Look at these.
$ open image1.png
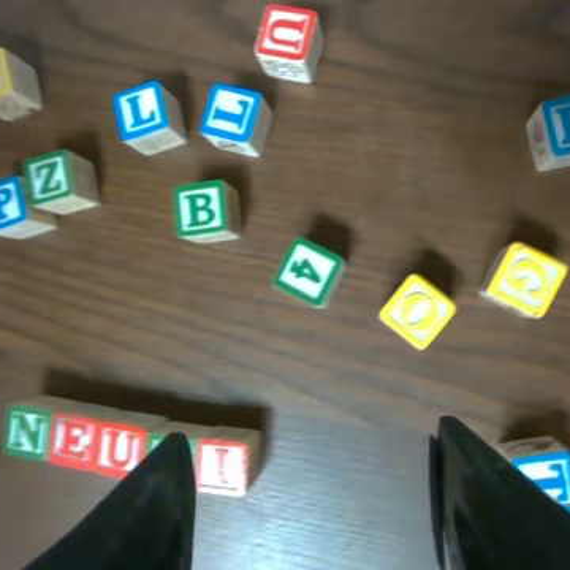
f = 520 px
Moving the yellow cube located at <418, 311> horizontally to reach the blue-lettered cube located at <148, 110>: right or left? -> left
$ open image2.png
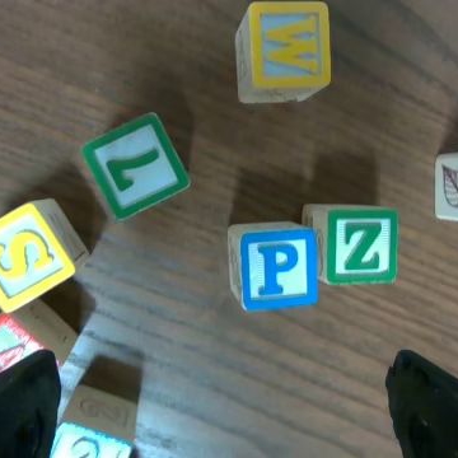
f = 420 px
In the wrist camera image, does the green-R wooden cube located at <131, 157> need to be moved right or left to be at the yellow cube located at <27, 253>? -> left
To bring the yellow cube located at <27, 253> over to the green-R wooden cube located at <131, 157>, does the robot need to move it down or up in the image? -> up
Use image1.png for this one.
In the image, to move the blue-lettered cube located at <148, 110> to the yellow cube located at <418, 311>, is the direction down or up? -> down
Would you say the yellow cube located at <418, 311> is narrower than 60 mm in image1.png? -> yes
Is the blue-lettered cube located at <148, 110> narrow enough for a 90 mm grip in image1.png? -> yes
